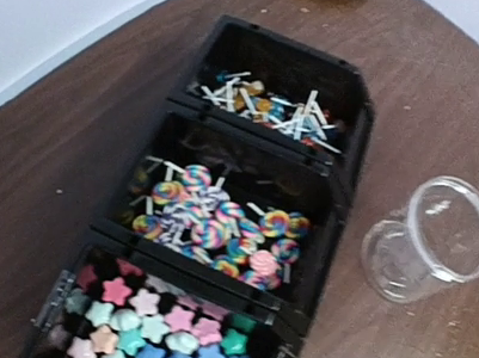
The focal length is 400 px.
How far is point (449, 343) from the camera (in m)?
0.322
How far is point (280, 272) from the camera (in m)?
0.335
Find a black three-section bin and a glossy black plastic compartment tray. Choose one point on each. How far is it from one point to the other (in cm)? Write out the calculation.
Black three-section bin: at (268, 170), depth: about 32.9 cm
Glossy black plastic compartment tray: at (292, 68), depth: about 36.5 cm
Offset in the image plane: about 11.2 cm
Depth offset = 36.5 - 32.9 = 3.6 cm
Distance = sqrt(offset in the image plane^2 + depth offset^2) = sqrt(11.2^2 + 3.6^2) = 11.8 cm
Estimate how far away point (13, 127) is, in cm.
39.6
